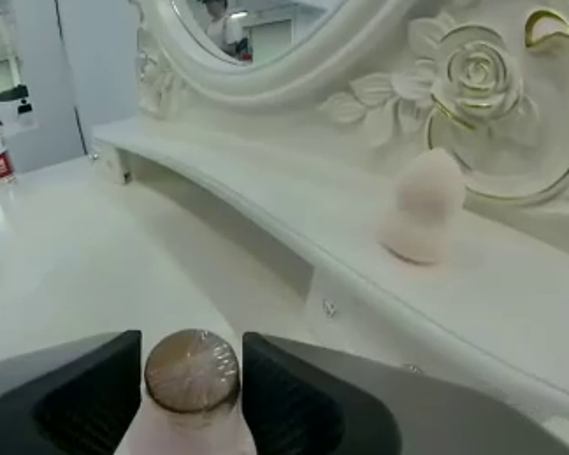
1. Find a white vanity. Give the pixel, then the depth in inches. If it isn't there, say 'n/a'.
(x=71, y=267), 8.9 inches
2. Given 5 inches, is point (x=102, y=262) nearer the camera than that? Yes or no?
no
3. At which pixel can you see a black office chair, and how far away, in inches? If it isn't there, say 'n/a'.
n/a
